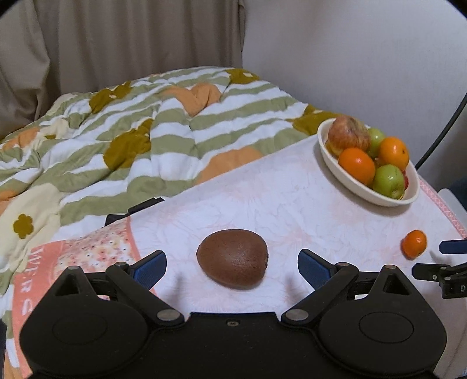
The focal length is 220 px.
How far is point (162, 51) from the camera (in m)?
0.988
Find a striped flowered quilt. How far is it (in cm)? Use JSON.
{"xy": [131, 131], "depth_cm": 61.8}
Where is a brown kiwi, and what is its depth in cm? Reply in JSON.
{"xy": [233, 262], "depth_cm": 17.1}
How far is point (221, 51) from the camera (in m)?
1.169
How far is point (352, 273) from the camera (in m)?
0.086
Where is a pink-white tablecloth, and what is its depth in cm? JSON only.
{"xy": [286, 204], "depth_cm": 25.6}
